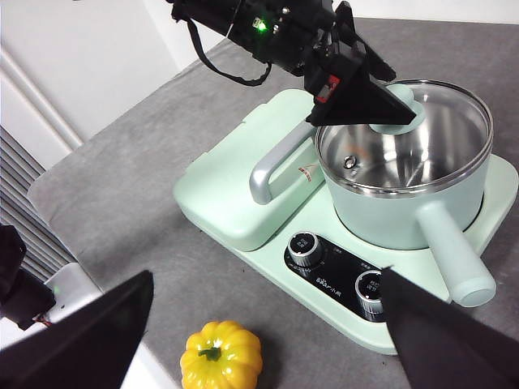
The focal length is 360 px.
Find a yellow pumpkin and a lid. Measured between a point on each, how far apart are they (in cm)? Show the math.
Yellow pumpkin: at (220, 358), depth ≈ 35.6 cm
Lid: at (464, 139), depth ≈ 33.5 cm
Gap in the image plane ≈ 30.7 cm
Depth gap = 35.6 - 33.5 = 2.1 cm
Total distance = sqrt(gap in the image plane^2 + depth gap^2) = sqrt(30.7^2 + 2.1^2) = 30.8 cm
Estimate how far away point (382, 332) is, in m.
0.32
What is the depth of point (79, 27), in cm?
130.0
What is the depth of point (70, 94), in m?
1.37
